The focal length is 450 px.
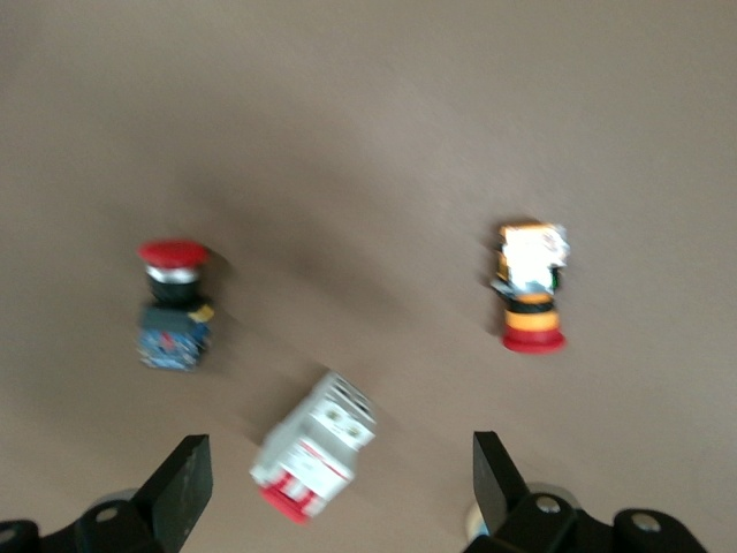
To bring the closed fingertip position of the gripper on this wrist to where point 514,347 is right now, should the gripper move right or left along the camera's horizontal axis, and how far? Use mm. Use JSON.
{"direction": "right", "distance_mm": 98}

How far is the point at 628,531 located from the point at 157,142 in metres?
0.29

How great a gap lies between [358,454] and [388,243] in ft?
0.51

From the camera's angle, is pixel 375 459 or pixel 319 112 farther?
pixel 375 459

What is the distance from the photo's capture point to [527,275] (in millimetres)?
262

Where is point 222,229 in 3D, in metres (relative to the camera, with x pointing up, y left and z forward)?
(0.031, 0.096, 0.287)

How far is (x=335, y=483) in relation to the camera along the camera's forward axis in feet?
0.84

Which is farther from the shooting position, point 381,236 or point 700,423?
point 700,423

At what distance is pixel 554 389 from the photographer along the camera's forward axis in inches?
12.10

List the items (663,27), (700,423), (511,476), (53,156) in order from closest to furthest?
(511,476) < (663,27) < (53,156) < (700,423)

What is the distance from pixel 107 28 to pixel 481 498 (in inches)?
12.33

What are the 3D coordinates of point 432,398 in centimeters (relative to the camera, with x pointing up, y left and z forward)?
(-8.4, -4.3, 31.1)

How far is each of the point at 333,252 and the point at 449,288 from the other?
7.9 centimetres

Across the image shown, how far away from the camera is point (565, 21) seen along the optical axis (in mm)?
254

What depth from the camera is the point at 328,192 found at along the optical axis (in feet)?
0.92

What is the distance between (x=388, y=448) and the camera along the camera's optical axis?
321 millimetres

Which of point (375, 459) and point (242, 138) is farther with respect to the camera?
point (375, 459)

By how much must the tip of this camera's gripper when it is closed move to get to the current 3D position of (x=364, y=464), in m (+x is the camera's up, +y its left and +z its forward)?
(-0.077, -0.006, 0.161)

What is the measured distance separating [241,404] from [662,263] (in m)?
0.30

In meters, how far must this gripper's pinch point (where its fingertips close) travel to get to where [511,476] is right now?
0.07

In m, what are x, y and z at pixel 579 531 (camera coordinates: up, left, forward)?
(-0.057, -0.047, 0.099)

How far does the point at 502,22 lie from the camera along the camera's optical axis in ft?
0.84

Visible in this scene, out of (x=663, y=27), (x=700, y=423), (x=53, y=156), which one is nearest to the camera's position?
(x=663, y=27)

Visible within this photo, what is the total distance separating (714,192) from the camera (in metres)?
0.27

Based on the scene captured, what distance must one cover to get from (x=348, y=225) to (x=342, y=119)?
0.06 metres

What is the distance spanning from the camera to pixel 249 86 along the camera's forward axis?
10.49 inches

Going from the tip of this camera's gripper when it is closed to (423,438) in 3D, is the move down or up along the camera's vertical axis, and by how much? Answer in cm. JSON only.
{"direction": "down", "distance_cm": 5.5}
